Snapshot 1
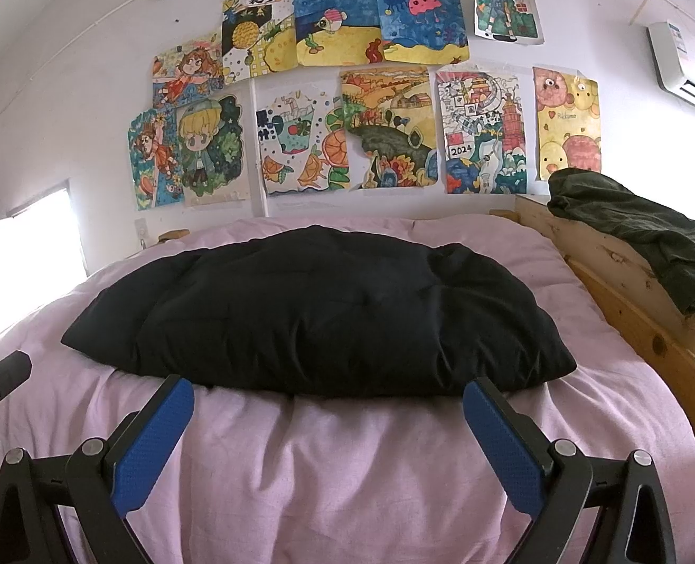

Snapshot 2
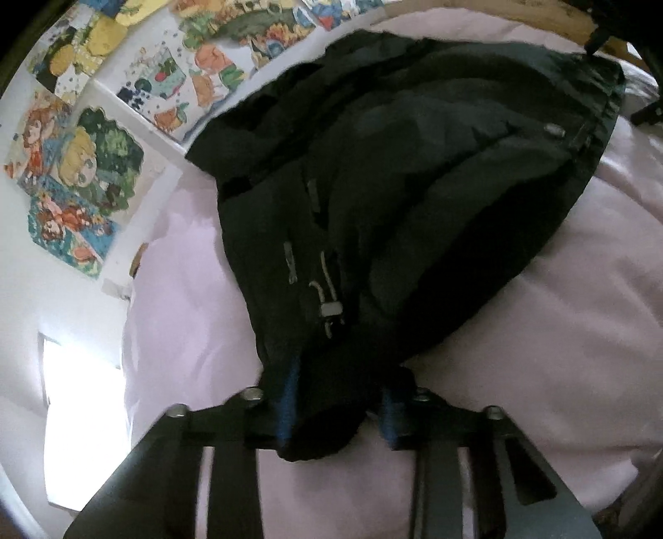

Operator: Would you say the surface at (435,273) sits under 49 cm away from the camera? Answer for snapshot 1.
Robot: yes
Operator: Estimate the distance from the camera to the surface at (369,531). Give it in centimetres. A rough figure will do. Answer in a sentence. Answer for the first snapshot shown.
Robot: It's 16 cm away.
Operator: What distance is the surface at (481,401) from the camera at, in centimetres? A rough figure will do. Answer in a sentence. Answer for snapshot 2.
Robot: I'd estimate 11 cm.
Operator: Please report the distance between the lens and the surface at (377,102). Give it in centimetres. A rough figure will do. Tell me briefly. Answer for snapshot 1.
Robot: Roughly 84 cm from the viewpoint.
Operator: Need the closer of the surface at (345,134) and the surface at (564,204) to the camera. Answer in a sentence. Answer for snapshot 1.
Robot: That would be the surface at (564,204).
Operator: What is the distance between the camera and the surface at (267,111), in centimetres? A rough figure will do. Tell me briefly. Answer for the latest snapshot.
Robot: Roughly 35 cm from the viewpoint.
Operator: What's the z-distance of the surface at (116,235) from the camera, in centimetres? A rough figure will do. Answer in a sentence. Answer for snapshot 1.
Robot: That's 109 cm.
